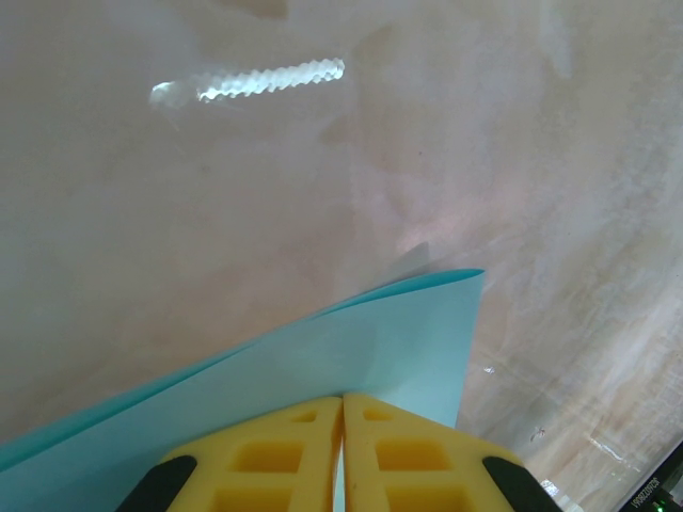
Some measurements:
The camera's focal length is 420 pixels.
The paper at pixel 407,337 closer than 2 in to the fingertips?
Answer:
Yes
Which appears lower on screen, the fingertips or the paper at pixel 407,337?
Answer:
The fingertips
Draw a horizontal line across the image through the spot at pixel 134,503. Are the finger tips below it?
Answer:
No
